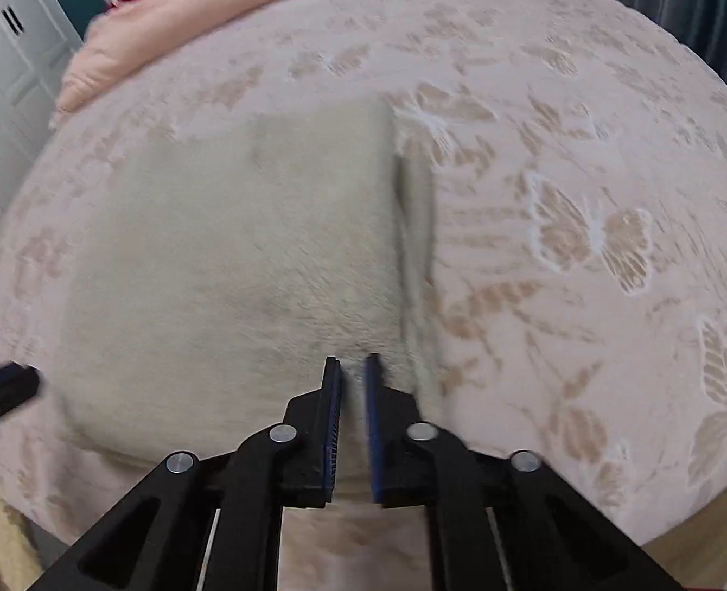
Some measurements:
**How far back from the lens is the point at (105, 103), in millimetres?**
588 millimetres.

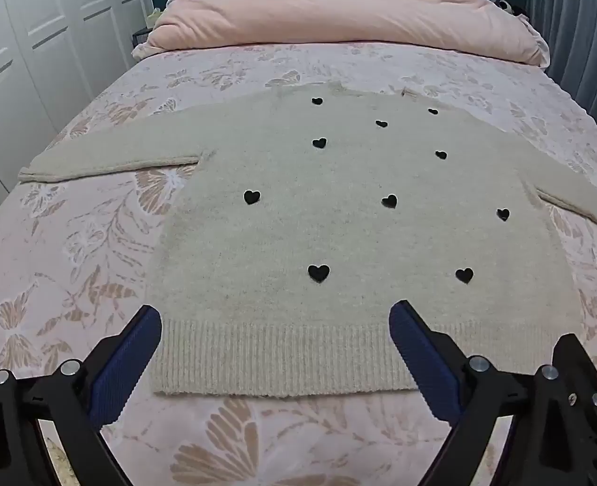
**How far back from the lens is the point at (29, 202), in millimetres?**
346 millimetres.

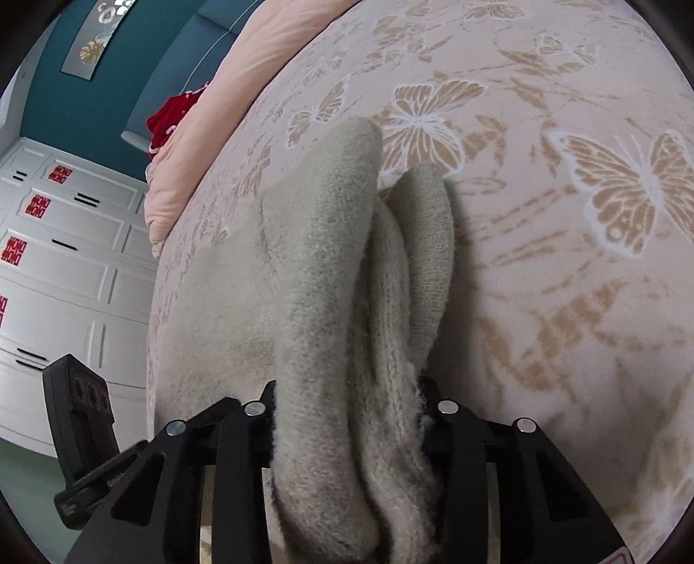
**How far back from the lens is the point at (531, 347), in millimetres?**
98 millimetres.

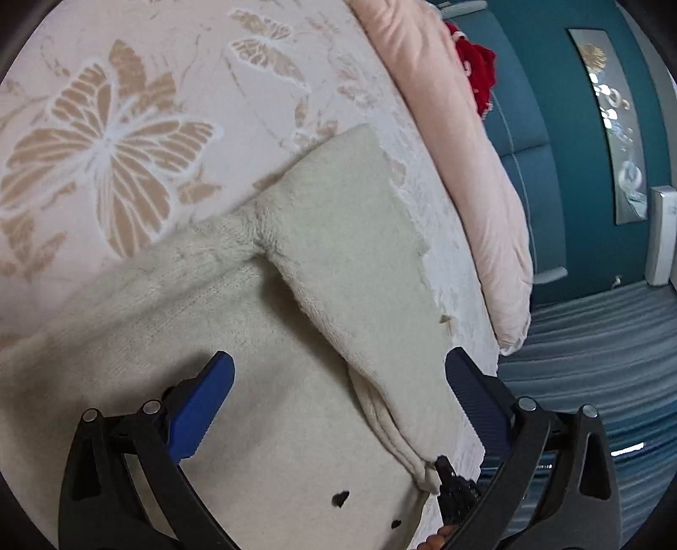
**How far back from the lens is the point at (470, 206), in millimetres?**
697 millimetres.

